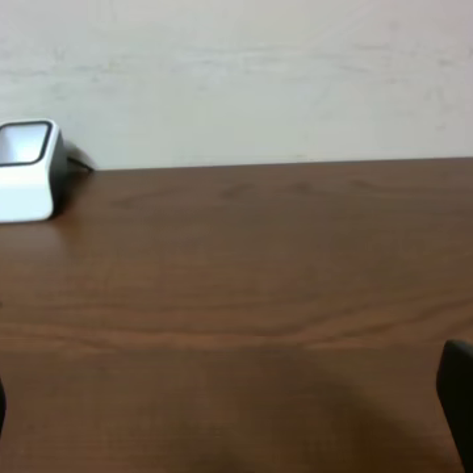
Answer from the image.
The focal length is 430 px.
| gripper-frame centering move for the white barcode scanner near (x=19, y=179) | 0.21 metres left, 0.07 metres down. |
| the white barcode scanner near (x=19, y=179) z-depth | 0.47 metres. |
